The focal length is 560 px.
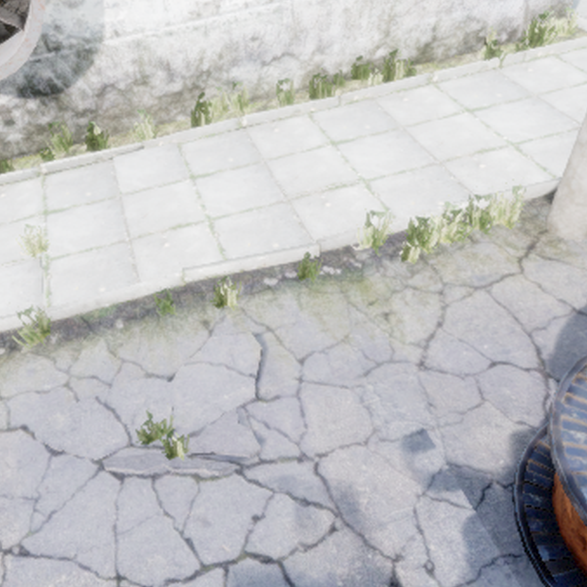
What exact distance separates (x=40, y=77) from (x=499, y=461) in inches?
288

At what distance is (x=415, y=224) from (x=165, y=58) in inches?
175

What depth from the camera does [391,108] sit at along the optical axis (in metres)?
8.53

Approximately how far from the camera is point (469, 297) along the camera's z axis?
224 inches

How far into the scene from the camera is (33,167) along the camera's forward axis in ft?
24.8

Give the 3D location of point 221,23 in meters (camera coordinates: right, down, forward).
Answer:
(-1.07, -3.79, 7.95)

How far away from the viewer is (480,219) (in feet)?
21.5

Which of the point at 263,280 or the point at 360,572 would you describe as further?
the point at 263,280

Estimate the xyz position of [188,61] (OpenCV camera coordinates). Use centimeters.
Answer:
(-157, -335, 811)

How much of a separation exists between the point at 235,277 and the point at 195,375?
140 centimetres

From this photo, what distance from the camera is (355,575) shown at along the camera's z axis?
3.79 metres

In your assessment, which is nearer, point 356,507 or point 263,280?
point 356,507

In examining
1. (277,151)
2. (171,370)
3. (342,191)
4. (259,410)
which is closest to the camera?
(259,410)

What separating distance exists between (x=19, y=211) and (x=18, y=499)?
14.0ft

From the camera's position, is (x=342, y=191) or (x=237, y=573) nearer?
(x=237, y=573)

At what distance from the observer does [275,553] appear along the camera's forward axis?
3884mm

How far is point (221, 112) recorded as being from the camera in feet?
28.1

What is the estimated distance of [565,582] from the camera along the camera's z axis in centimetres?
375

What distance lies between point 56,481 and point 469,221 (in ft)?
16.5

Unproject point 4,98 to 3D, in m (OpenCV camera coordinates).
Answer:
(-4.09, -2.75, 7.46)

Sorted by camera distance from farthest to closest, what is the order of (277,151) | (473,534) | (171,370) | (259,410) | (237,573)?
(277,151) > (171,370) > (259,410) > (473,534) > (237,573)

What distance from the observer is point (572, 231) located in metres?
6.20

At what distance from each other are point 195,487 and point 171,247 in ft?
10.0
